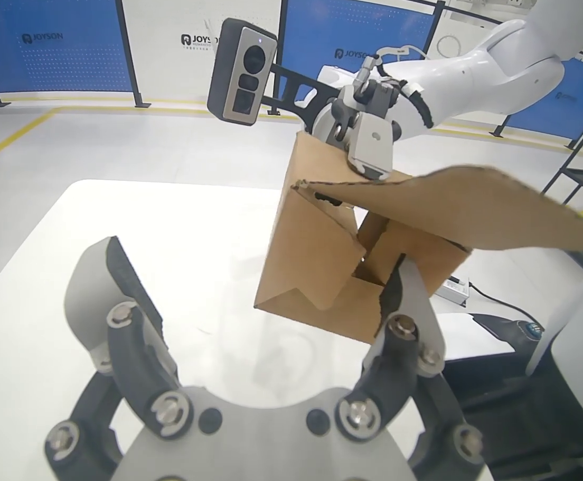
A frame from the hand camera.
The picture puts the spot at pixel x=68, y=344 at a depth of 10in.
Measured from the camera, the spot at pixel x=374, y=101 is 6in away.
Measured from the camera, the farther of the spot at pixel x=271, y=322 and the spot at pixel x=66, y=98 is the spot at pixel x=66, y=98.
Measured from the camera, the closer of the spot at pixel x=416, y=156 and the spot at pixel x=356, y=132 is the spot at pixel x=356, y=132.
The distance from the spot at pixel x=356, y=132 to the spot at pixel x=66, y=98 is 142in.
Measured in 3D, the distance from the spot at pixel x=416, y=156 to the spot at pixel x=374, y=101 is 106in.
